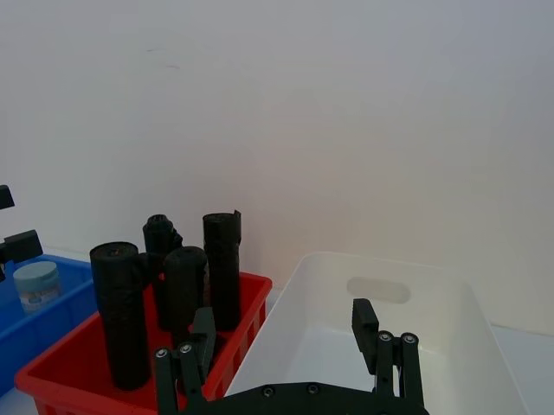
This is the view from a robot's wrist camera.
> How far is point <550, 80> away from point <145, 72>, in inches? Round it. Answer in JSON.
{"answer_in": 21}
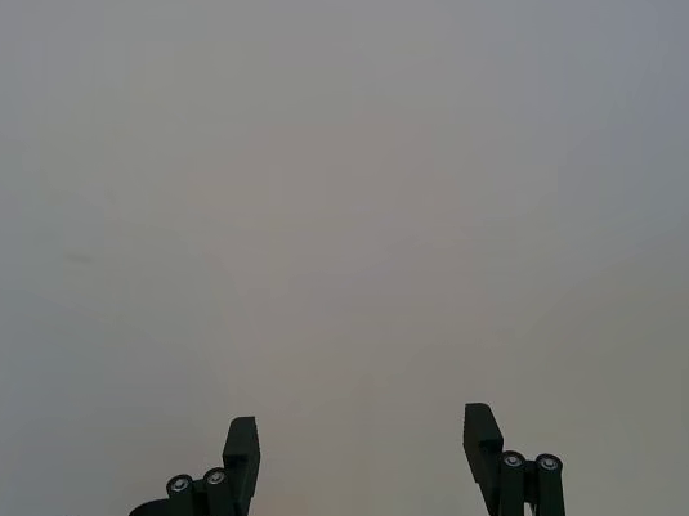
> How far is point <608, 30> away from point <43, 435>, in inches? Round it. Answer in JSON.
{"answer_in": 26}
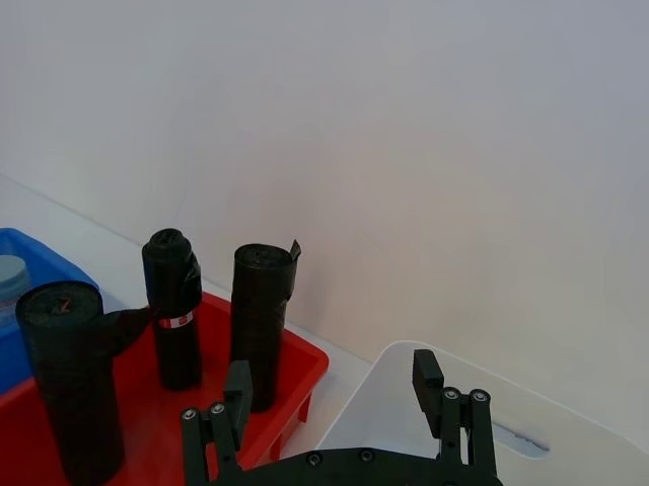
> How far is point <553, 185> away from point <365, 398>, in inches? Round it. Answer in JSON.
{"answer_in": 8}
